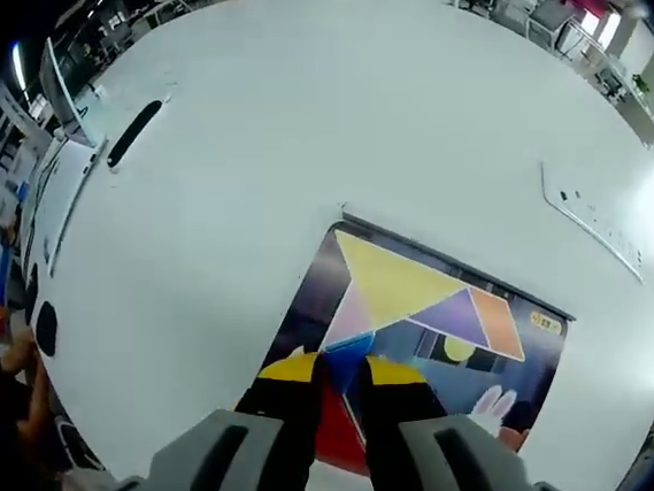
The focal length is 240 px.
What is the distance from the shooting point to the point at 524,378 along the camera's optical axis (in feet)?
0.34

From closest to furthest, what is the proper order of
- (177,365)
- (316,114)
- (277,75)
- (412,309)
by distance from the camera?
(412,309)
(177,365)
(316,114)
(277,75)

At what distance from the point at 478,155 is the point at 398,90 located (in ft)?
0.35

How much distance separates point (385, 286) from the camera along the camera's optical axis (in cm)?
13.5

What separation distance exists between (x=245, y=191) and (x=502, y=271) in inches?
8.18

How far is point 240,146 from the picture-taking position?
0.653ft

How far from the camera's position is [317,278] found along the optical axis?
0.14 metres

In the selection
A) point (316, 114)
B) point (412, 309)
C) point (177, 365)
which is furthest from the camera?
point (316, 114)

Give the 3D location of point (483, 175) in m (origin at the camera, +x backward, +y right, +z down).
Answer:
(-0.169, 0.132, -0.060)

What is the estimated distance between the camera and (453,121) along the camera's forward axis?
7.41 inches

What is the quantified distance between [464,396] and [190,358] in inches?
7.55

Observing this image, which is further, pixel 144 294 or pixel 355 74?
pixel 355 74

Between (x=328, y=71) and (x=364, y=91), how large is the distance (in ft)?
0.19

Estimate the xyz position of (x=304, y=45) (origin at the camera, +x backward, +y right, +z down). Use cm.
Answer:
(-25.0, -3.6, -27.4)

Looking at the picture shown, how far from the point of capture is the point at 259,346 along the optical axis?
149mm

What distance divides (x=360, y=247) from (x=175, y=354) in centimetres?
16.5

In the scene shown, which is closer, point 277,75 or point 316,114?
point 316,114

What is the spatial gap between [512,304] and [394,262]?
0.280 feet

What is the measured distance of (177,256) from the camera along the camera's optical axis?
175 mm

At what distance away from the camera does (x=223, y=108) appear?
0.22m

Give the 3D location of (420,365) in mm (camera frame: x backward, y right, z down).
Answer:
(-119, 52, 68)

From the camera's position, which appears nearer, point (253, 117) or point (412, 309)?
point (412, 309)

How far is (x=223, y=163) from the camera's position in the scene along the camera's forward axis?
195 millimetres
